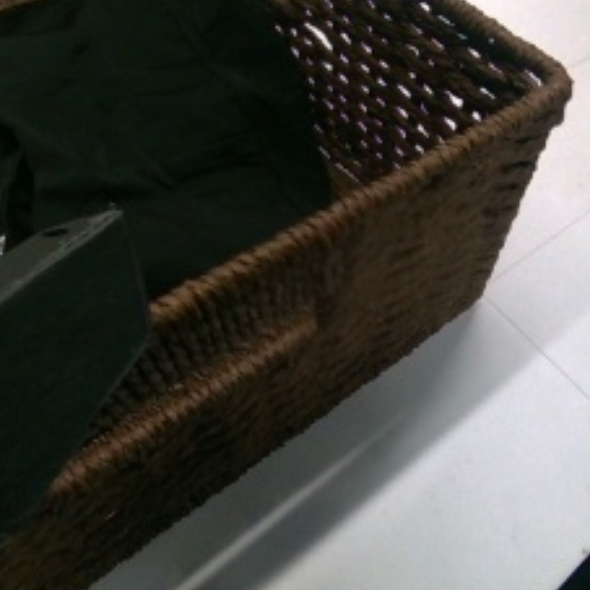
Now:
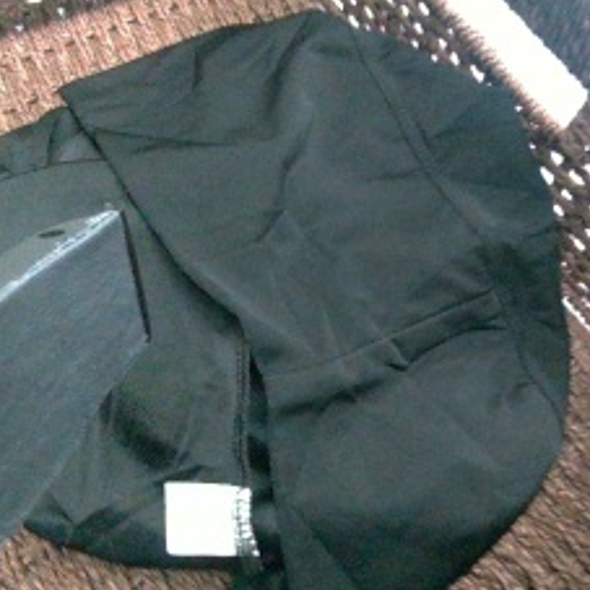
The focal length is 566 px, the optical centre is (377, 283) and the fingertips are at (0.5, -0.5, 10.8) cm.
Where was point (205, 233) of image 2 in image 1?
[0, 89]
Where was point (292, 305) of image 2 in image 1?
[73, 138]
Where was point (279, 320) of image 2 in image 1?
[55, 141]
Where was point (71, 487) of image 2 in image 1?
out of view
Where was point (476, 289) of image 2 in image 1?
[235, 129]
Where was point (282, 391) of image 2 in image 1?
[47, 181]
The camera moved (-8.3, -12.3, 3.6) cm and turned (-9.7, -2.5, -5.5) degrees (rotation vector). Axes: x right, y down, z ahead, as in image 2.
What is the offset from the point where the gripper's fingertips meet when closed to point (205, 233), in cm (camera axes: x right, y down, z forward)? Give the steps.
Match in image 1: (0, 89)
Lens distortion: small
Corrected for the turn = (0, 89) rotated by (9.7, 2.5, 5.5) degrees = (32, -56)
Disparity in y = -56 − 233 = -289 px
Pixels from centre = -56 − 283 = -339 px
Depth = (focal length × move down − pixels from centre × move ahead) ÷ disparity = (566 × (-12.3) − (-339) × 3.6) ÷ (-289) = (-6961.8 − (-1220.4)) ÷ (-289) = -5741.4 ÷ (-289) = 19.9 cm
Right of the camera = (x − centre x) × depth ÷ focal length = (205 − 377) × 19.9 ÷ 566 = -6.0 cm
Down from the camera = (y − centre y) × depth ÷ focal length = (233 − 283) × 19.9 ÷ 566 = -1.8 cm
From the fingertips = (right, down, depth) − fingertips = (-6.0, -1.8, 19.9) − (0.5, -0.5, 10.8) = (-6.5, -1.3, 9.1) cm
If I closed now, would that point be between the fingertips? no
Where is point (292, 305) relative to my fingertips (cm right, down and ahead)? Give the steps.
Match in image 1: (73, 138)
Lens distortion: small
Corrected for the turn = (73, 138) rotated by (9.7, 2.5, 5.5) degrees = (106, 6)
Disparity in y = 6 − 305 = -299 px
Pixels from centre = 6 − 283 = -277 px
Depth = (focal length × move down − pixels from centre × move ahead) ÷ disparity = (566 × (-12.3) − (-277) × 3.6) ÷ (-299) = (-6961.8 − (-997.2)) ÷ (-299) = -5964.6 ÷ (-299) = 19.9 cm
Right of the camera = (x − centre x) × depth ÷ focal length = (292 − 377) × 19.9 ÷ 566 = -3.0 cm
Down from the camera = (y − centre y) × depth ÷ focal length = (305 − 283) × 19.9 ÷ 566 = 0.8 cm
From the fingertips = (right, down, depth) − fingertips = (-3.0, 0.8, 19.9) − (0.5, -0.5, 10.8) = (-3.5, 1.3, 9.1) cm
If I closed now, would that point be between the fingertips? no
